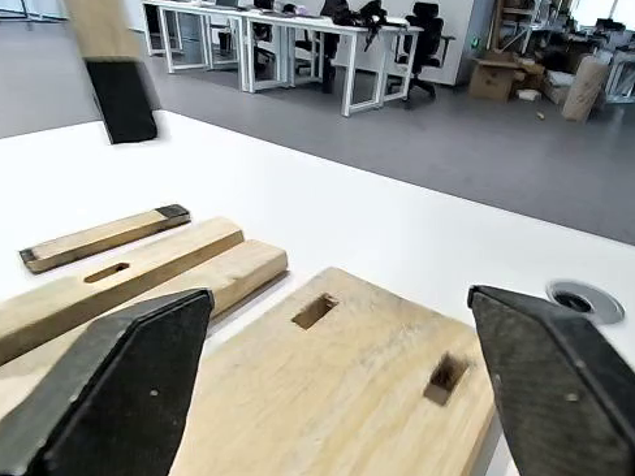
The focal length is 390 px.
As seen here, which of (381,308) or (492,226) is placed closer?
(381,308)

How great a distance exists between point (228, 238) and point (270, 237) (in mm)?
51

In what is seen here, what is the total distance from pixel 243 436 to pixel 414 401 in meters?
0.08

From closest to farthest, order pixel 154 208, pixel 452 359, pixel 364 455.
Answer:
pixel 364 455 → pixel 452 359 → pixel 154 208

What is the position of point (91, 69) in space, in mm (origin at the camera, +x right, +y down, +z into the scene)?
(-95, -70, 181)

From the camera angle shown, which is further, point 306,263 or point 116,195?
point 116,195

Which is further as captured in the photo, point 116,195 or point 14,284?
point 116,195

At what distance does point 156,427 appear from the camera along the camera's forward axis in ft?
0.24

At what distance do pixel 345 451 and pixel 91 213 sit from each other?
0.36m

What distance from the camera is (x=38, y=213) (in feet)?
1.34

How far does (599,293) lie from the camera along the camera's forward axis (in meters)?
0.31

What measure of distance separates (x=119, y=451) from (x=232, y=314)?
0.22 m

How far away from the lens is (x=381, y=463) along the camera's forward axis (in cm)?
16.2

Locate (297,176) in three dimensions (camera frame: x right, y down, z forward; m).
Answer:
(-0.025, -0.077, 0.512)

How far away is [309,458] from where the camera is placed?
165 millimetres

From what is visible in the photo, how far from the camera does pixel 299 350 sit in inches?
8.70

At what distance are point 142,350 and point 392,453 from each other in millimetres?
137

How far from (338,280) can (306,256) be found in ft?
0.25

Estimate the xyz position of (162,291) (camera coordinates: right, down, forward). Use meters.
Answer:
(-0.108, 0.038, 0.281)

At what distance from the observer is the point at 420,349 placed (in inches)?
8.78

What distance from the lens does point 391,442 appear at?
171mm

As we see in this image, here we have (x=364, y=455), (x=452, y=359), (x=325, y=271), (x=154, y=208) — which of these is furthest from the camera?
(x=154, y=208)

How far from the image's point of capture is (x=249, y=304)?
0.29 metres
